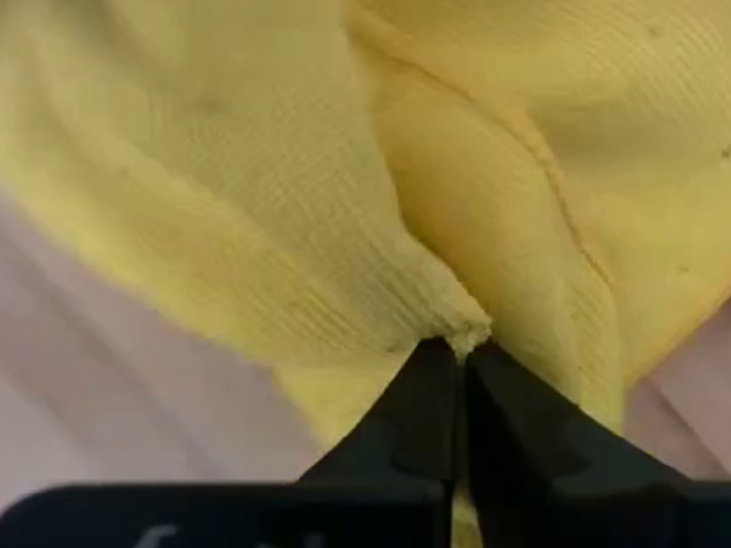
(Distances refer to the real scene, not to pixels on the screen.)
the spot at (582, 351) / the spot at (682, 360) distance: 3.7 cm
distance camera to the spot at (256, 136): 10.6 cm
depth to the spot at (582, 351): 10.9 cm
camera-to-spot at (166, 120) distance: 11.0 cm
camera depth of the spot at (30, 13): 11.7 cm
the spot at (605, 173) camera depth: 11.4 cm
